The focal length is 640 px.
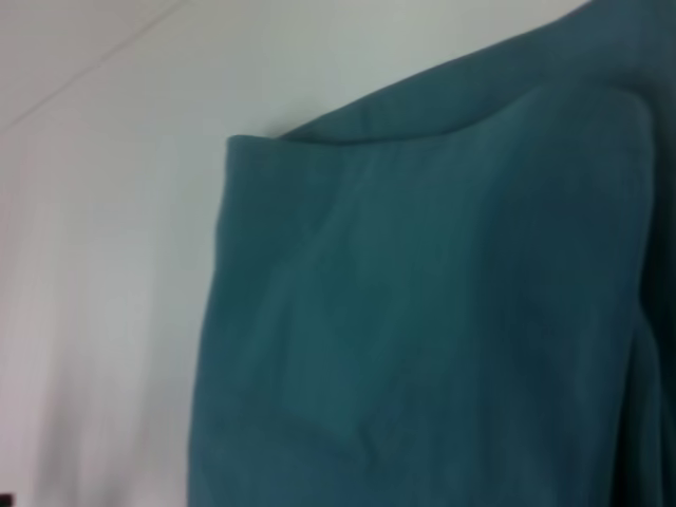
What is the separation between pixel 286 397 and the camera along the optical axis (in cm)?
33.9

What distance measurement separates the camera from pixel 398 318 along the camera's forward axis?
29.4 cm

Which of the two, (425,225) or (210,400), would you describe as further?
(210,400)

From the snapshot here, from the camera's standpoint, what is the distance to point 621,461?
0.222 metres

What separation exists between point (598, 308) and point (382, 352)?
0.102 metres

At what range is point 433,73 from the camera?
0.313m

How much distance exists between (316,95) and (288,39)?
54mm

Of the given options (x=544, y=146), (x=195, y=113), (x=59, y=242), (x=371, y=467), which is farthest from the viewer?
(x=59, y=242)

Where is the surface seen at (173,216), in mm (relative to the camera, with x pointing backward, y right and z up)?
(-463, -123, 29)

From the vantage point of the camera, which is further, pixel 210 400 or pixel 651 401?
pixel 210 400

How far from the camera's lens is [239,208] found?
39.9 cm

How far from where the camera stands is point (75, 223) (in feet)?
1.904

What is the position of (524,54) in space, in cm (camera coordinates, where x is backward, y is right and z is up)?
(-27.7, 7.7, 8.6)

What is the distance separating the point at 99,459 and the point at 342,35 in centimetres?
34.8

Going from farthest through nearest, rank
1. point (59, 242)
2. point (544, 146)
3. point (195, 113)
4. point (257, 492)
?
point (59, 242)
point (195, 113)
point (257, 492)
point (544, 146)

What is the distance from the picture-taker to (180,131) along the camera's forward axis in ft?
1.561

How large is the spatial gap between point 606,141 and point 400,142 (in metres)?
0.105

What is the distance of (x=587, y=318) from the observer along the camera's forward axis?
9.15 inches

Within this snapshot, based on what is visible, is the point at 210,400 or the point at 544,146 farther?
the point at 210,400

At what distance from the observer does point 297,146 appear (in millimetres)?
372

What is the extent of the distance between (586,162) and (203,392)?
255 millimetres

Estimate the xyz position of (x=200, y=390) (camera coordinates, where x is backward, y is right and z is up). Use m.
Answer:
(-0.388, -0.087, -0.081)

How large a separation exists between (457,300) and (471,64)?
11.1 centimetres
